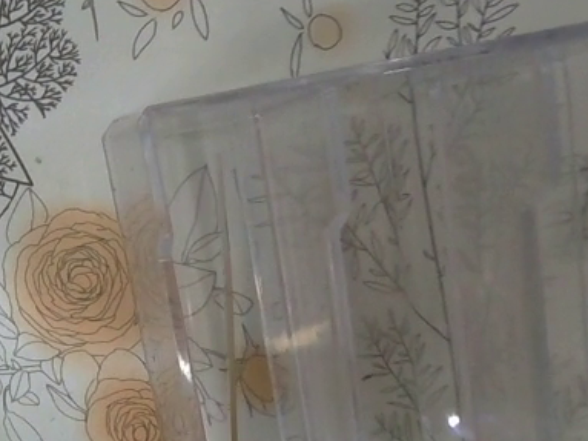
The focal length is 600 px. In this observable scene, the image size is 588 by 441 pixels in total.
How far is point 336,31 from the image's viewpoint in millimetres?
151

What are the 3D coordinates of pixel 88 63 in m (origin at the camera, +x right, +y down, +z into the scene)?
(-0.052, -0.039, 0.148)

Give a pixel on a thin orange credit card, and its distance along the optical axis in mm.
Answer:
(235,343), 156 mm

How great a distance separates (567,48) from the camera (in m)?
0.15

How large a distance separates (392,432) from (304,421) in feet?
0.08

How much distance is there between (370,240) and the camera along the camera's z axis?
0.16 metres

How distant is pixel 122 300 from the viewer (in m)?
0.15

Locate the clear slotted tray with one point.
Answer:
(470, 235)

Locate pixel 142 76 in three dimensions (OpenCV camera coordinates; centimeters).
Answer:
(-3.8, -3.6, 14.9)

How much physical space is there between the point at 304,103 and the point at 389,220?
0.04 meters

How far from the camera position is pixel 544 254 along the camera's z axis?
0.526ft

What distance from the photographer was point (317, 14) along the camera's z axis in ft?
0.49

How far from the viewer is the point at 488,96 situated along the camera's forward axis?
15.5 cm

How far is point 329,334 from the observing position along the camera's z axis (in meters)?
0.16

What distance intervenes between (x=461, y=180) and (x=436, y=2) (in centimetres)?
4.4

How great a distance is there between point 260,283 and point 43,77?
0.08 metres
